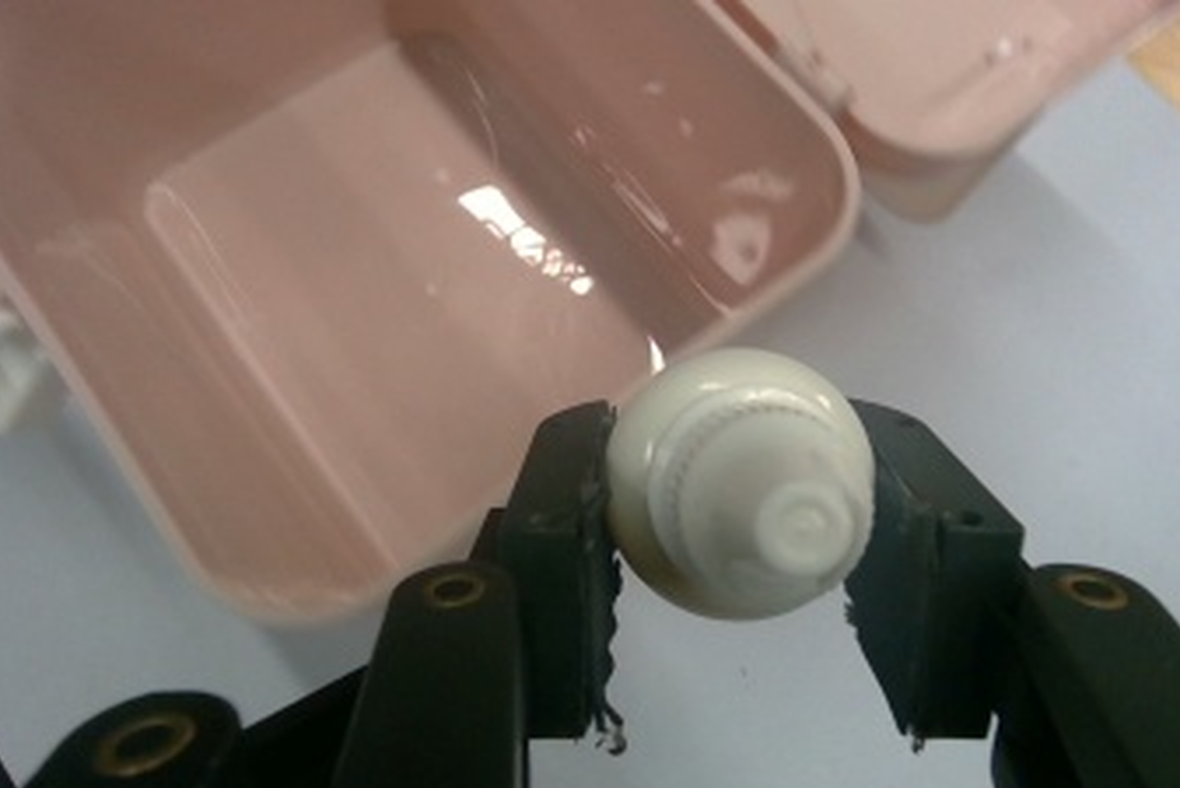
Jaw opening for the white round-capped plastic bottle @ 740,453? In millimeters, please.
28 mm
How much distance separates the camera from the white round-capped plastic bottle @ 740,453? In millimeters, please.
79 mm
